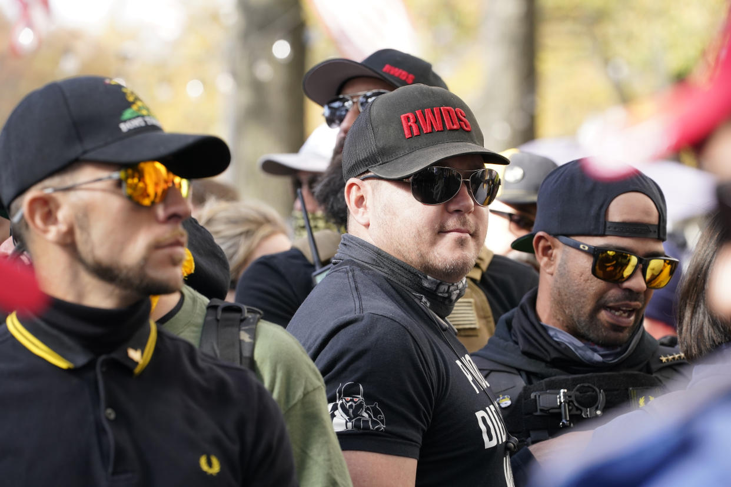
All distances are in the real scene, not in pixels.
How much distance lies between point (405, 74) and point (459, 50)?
58.3 ft

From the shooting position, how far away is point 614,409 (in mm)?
3369

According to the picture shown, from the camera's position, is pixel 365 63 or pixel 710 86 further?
pixel 365 63

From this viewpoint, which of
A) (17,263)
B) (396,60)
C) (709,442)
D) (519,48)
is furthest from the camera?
(519,48)

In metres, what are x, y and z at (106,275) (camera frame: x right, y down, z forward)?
(-0.55, 0.07, 1.89)

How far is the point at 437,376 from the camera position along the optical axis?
2539mm

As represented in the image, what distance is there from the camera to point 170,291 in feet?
6.31

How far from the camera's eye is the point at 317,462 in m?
2.14

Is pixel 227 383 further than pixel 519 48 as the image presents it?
No

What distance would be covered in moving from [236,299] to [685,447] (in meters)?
3.11

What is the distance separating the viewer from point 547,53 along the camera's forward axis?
75.2 ft

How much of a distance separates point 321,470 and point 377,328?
478 millimetres

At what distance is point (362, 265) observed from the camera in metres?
2.84

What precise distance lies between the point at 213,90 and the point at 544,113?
9.46 metres

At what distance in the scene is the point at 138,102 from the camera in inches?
80.9

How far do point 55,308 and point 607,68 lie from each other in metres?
21.5

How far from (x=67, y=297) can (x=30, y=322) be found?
0.29 feet

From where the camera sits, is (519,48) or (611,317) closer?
(611,317)

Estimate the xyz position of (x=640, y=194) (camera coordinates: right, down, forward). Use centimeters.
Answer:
(113, -20, 366)

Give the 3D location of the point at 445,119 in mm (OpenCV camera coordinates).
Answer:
(264, -407, 2936)

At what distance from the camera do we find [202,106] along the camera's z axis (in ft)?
78.2

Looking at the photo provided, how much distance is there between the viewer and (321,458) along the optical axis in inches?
84.4

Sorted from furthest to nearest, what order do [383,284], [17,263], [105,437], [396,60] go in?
[396,60] > [383,284] > [17,263] > [105,437]
